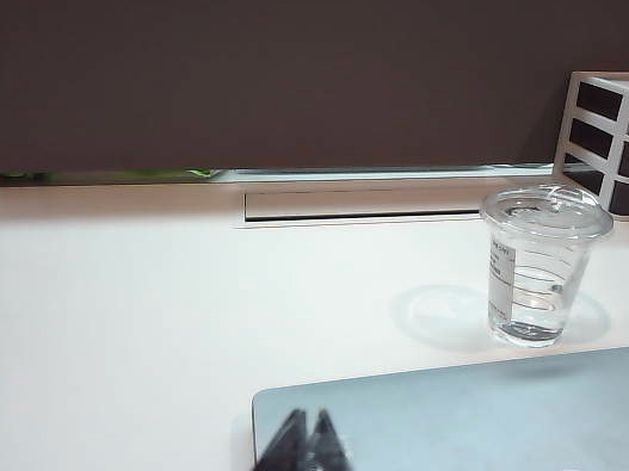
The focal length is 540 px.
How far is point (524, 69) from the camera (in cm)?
73.7
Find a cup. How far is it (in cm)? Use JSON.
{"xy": [543, 267], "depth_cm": 39.1}
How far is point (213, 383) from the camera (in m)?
0.371
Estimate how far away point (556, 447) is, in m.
0.305
